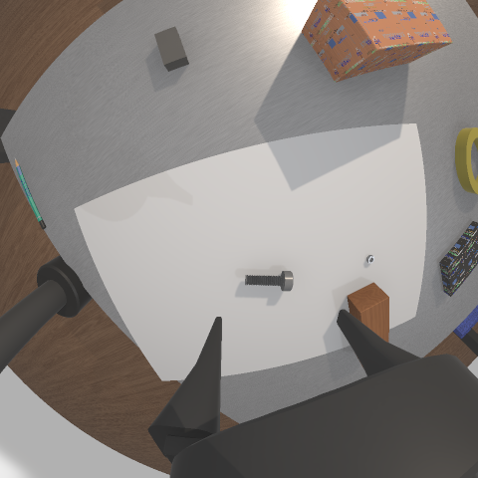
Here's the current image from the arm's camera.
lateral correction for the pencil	left
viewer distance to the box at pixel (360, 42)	11 centimetres
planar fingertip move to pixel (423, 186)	right 23 centimetres and up 8 centimetres
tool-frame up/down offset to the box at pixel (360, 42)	up 19 centimetres
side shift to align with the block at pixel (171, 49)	left 8 centimetres
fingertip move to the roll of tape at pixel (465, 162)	right 31 centimetres, up 13 centimetres and forward 11 centimetres
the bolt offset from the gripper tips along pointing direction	13 centimetres
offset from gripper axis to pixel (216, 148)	left 4 centimetres and up 10 centimetres
